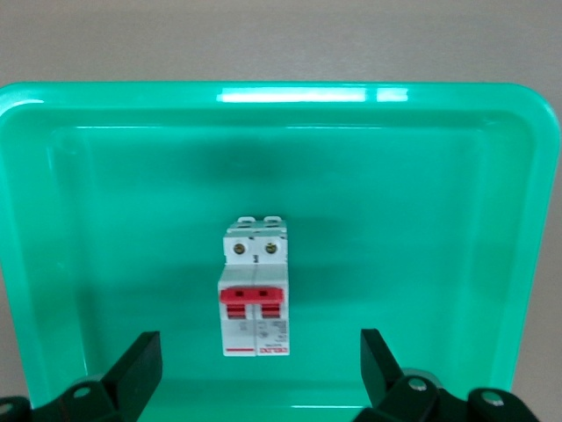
**Question:** how far apart the point at (x=335, y=328) and the point at (x=167, y=178)
Use meters.
**Answer:** 0.160 m

**Question:** What's the distance to the point at (x=47, y=44) from the camera position? Use meters.
**Answer:** 0.203 m

**Question:** What depth does the camera see the point at (x=257, y=83) at? Use meters.
**Answer:** 0.180 m

**Question:** From where this photo was taken, how far away is the point at (x=483, y=224)? Use meters.
**Answer:** 0.226 m

